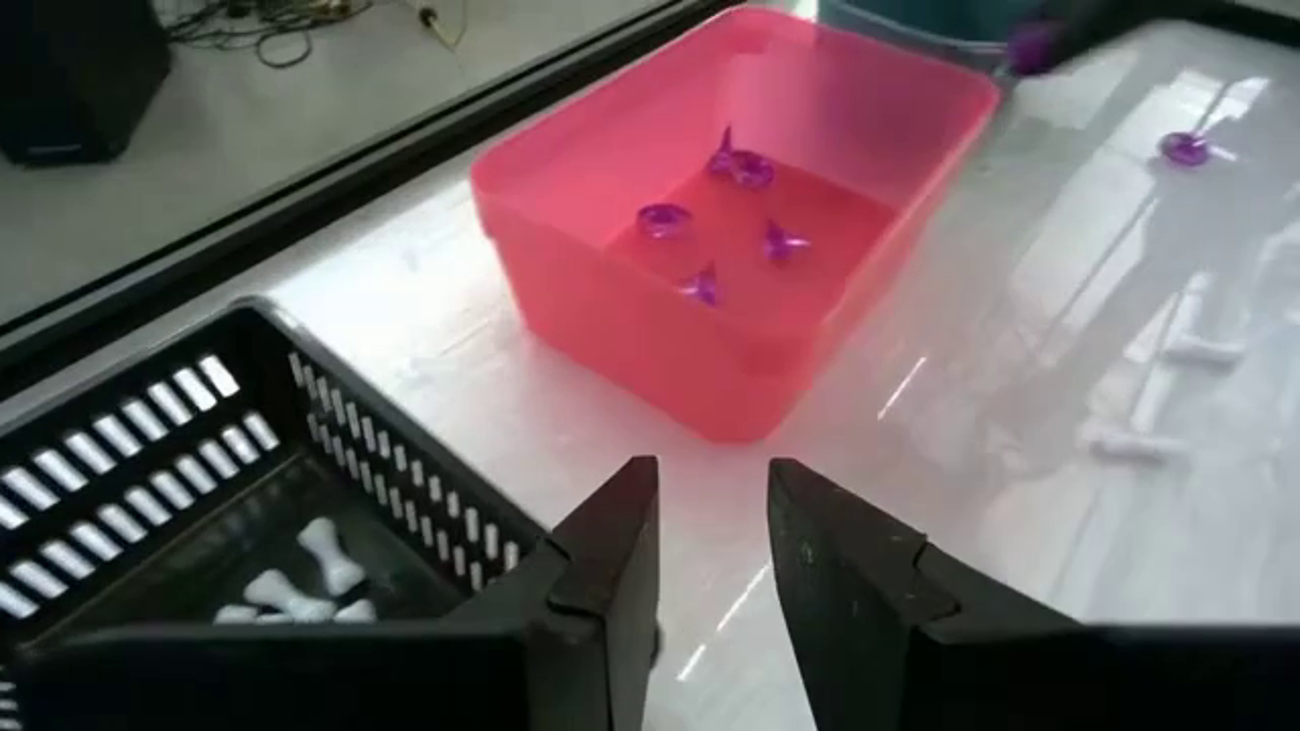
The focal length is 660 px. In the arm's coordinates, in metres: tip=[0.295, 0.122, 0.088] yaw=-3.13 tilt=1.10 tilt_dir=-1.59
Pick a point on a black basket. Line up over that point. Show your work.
Black basket: at (232, 437)
Where the gripper would land: (677, 675)
Gap right in the picture ≈ -0.134 m
Gap up in the picture ≈ 0.060 m
Picture right, in the arm's axes = (cos(yaw), sin(yaw)) = (cos(-3.13), sin(-3.13)) = (-1.000, -0.012)
Picture up, in the arm's axes = (-sin(yaw), cos(yaw)) = (0.012, -1.000)
Move = gap right * picture right + gap up * picture up = -0.134 * (-1.000, -0.012) + 0.060 * (0.012, -1.000) = (0.135, -0.058) m
Goal = tip + move = (0.295, 0.122) + (0.135, -0.058) = (0.430, 0.064) m
Distance to move = sqrt(0.135^2 + (-0.058)^2) = 0.147 m
Lined up already (within 0.02 m)? 0.147 >= 0.02, so no
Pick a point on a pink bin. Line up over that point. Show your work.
Pink bin: at (860, 112)
Where the gripper would land: (677, 675)
Gap right in the picture ≈ 0.086 m
Gap up in the picture ≈ 0.229 m
Picture right, in the arm's axes = (cos(yaw), sin(yaw)) = (cos(-3.13), sin(-3.13)) = (-1.000, -0.012)
Picture up, in the arm's axes = (-sin(yaw), cos(yaw)) = (0.012, -1.000)
Move = gap right * picture right + gap up * picture up = 0.086 * (-1.000, -0.012) + 0.229 * (0.012, -1.000) = (-0.083, -0.230) m
Goal = tip + move = (0.295, 0.122) + (-0.083, -0.230) = (0.212, -0.108) m
Distance to move = sqrt((-0.083)^2 + (-0.230)^2) = 0.245 m
Lined up already (within 0.02 m)? 0.245 >= 0.02, so no
